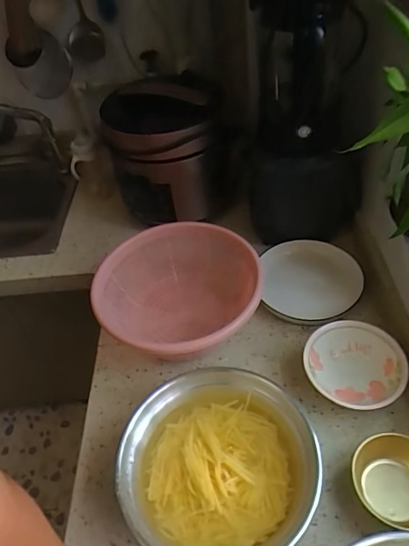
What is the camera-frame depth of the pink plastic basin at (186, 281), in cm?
78.0
